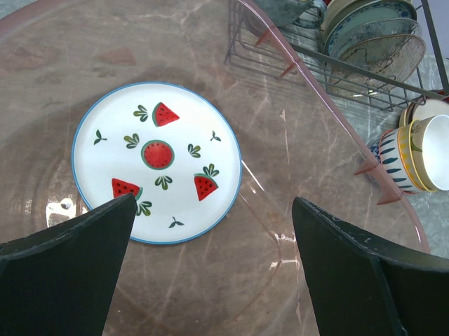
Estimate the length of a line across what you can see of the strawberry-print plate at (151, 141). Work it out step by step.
Physical span ≈ 20.8 cm
Edge pixels: (88, 111), (227, 211)
Span in pixels = √((227 - 88)² + (211 - 111)²) = 171 px
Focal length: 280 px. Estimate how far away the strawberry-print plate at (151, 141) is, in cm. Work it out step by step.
Depth = focal length × physical span / span in pixels = 280 × 20.8 / 171 = 34.1 cm
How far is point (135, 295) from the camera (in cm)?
30.5
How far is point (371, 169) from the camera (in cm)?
51.3
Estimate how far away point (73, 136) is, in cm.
32.3
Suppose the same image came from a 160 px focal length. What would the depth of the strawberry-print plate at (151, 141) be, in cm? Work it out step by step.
Depth = focal length × physical span / span in pixels = 160 × 20.8 / 171 = 19.5 cm
